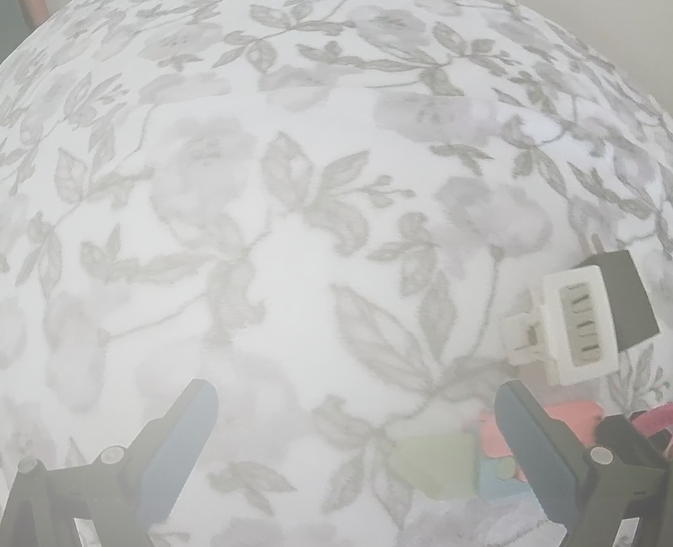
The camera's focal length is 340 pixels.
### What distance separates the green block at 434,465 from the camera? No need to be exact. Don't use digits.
One hundred fourteen millimetres.

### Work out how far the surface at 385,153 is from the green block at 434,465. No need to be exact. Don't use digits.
One hundred forty-nine millimetres.

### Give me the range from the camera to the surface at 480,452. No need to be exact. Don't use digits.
One hundred eleven millimetres.

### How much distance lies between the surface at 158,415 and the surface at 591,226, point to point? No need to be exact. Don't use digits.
Two hundred fifty-four millimetres.

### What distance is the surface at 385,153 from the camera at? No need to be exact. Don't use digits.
One hundred seventy-two millimetres.

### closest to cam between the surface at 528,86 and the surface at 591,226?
The surface at 591,226.

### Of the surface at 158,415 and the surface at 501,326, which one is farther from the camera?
The surface at 501,326.

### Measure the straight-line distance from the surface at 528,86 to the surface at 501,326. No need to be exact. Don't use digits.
One hundred ninety-one millimetres.

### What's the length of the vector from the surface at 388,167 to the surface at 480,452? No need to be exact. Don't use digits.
One hundred thirty-nine millimetres.

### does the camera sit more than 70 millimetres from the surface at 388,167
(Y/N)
Y.

